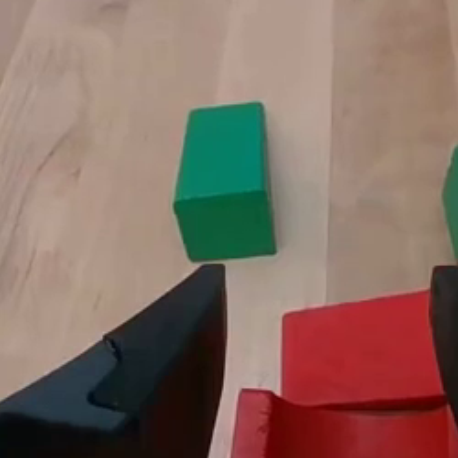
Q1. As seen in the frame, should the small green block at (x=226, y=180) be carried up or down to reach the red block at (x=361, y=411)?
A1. Down

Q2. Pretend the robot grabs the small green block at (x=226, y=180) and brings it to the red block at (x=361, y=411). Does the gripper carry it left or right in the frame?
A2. Right

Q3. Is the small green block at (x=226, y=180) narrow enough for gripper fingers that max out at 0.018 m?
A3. No

